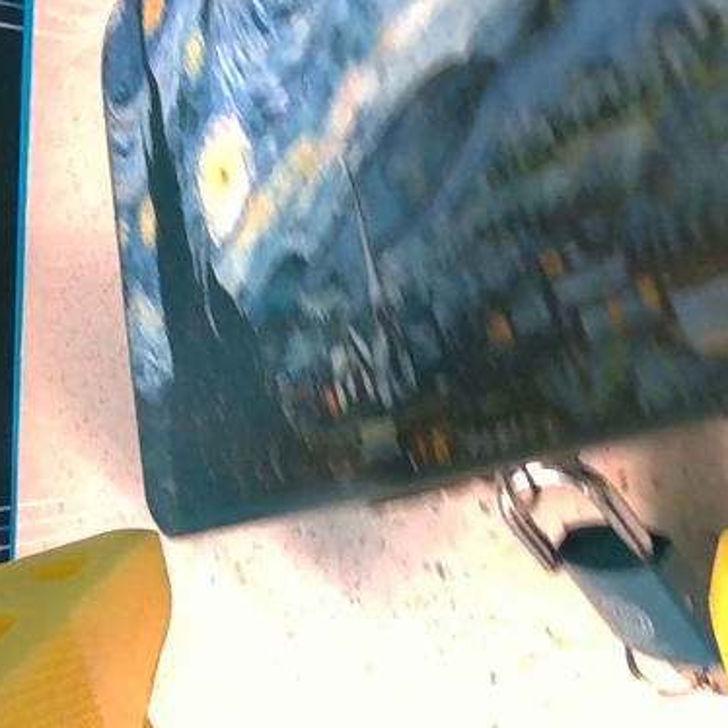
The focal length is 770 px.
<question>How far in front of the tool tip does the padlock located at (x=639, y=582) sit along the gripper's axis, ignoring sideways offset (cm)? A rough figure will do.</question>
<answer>approx. 2 centimeters</answer>
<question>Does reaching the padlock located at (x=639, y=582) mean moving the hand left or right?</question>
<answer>right</answer>
